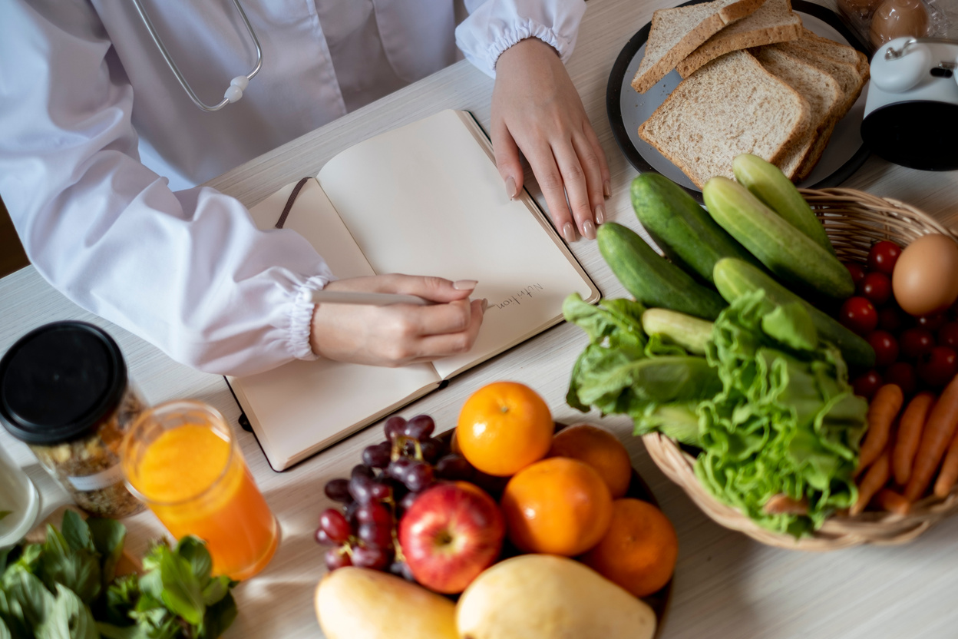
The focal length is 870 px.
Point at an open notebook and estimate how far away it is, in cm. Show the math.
Location: (409, 233)
Edges: (262, 446), (493, 156)
Size in pixels = √((493 − 262)² + (446 − 156)²) = 371 px
True size ≈ 30.8 cm
Distance from the camera = focal length × true size ÷ size in pixels = 870 × 30.8 ÷ 371 = 72.2 cm
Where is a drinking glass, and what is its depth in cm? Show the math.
Location: (201, 485)
Edges: (143, 412), (262, 567)
Size in pixels = √((262 − 143)² + (567 − 412)²) = 195 px
True size ≈ 12.1 cm
Distance from the camera = focal length × true size ÷ size in pixels = 870 × 12.1 ÷ 195 = 54.0 cm
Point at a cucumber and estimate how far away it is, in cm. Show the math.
Location: (780, 296)
Edges: (717, 263), (873, 357)
Size in pixels = √((873 − 717)² + (357 − 263)²) = 182 px
True size ≈ 10.7 cm
Distance from the camera = focal length × true size ÷ size in pixels = 870 × 10.7 ÷ 182 = 51.1 cm
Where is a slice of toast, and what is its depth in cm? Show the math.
Location: (725, 118)
Edges: (643, 139), (802, 97)
Size in pixels = √((802 − 643)² + (139 − 97)²) = 164 px
True size ≈ 13.9 cm
Distance from the camera = focal length × true size ÷ size in pixels = 870 × 13.9 ÷ 164 = 73.7 cm
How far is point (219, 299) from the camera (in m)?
0.66
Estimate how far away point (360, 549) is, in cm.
52.3
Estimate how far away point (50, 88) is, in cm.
67.7
